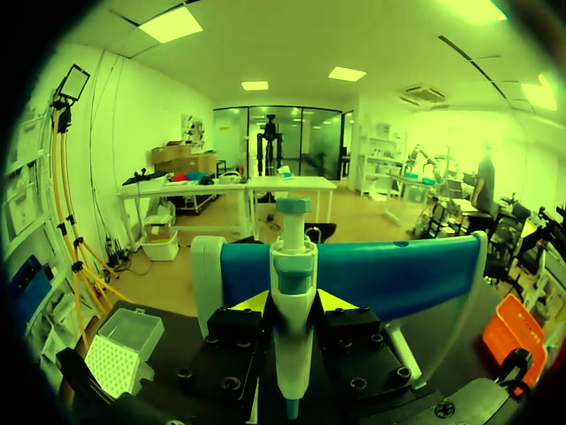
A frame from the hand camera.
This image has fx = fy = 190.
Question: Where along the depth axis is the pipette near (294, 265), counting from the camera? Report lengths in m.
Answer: 0.10

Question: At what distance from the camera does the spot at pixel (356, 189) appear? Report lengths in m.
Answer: 4.51

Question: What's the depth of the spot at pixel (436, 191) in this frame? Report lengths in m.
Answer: 2.14

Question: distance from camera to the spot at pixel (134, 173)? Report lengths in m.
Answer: 1.50

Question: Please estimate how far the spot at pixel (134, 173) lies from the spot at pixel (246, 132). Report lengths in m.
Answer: 4.17

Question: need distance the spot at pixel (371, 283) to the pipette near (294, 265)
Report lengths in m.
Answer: 0.07

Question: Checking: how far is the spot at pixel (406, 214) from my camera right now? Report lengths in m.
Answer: 3.22

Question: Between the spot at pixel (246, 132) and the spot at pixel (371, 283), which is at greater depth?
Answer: spot at pixel (246, 132)

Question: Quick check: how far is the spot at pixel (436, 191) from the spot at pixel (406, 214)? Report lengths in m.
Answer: 1.13

